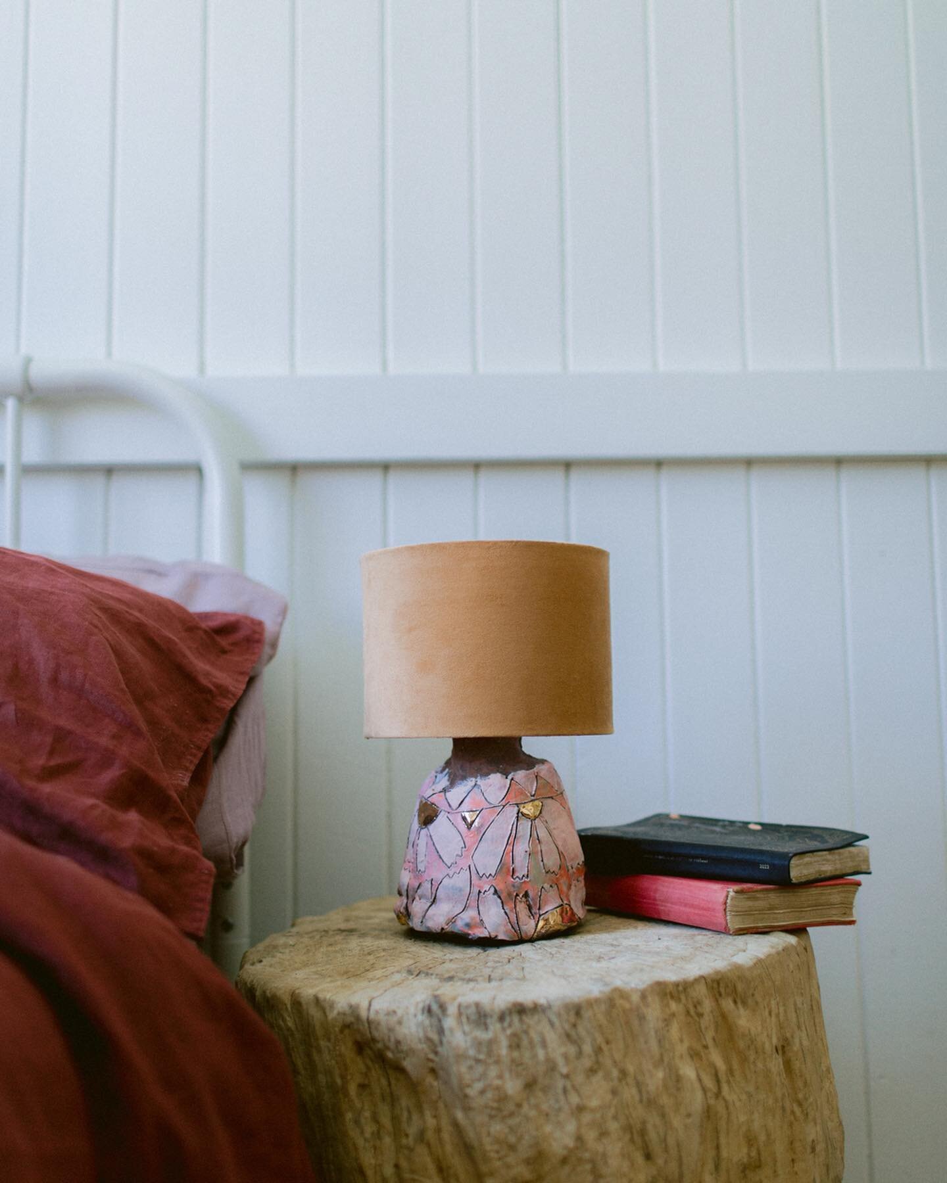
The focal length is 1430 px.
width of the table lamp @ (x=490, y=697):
0.197 meters
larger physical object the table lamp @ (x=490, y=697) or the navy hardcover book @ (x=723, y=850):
the table lamp
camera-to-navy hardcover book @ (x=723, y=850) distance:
1.168 meters
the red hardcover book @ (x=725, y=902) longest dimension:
0.215 meters
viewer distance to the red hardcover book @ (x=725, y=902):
1.137 meters
